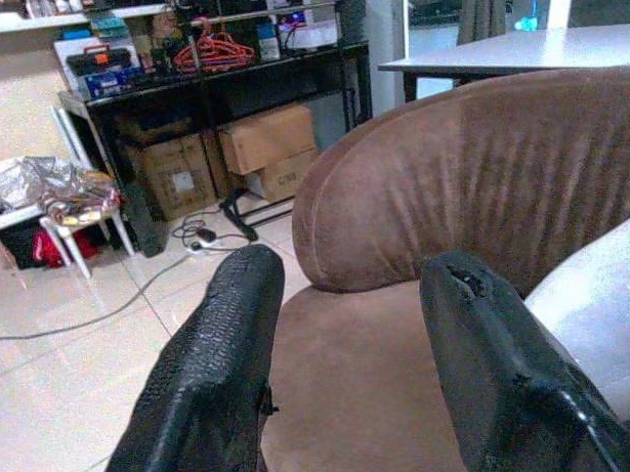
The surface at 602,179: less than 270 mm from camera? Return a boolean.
false
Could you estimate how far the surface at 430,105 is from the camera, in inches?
around 31.0 in
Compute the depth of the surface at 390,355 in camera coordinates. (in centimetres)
around 62.1 cm
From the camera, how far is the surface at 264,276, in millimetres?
around 82 mm
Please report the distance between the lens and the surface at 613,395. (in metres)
around 0.404 m
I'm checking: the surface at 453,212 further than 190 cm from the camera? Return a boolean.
false
